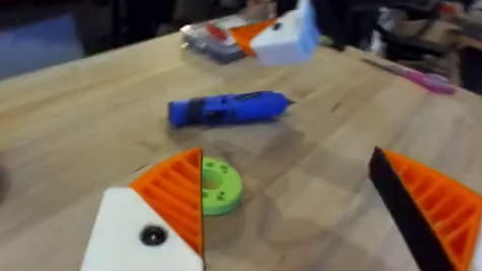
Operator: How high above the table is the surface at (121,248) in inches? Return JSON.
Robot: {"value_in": 10.1}
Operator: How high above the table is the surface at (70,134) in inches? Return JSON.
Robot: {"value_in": 0.0}
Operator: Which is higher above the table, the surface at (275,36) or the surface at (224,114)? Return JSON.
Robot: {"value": "surface at (275,36)"}
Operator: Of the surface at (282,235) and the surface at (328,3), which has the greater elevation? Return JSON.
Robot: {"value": "surface at (328,3)"}
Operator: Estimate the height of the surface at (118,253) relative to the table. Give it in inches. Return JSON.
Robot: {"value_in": 10.1}
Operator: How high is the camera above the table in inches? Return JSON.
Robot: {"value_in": 13.0}
